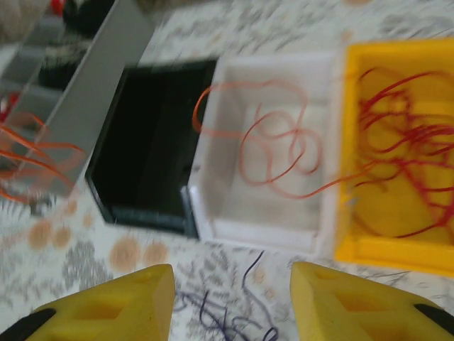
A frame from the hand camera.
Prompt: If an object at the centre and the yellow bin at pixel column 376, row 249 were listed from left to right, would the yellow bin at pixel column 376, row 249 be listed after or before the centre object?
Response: After.

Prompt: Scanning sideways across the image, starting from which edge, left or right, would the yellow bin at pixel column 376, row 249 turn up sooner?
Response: Right.

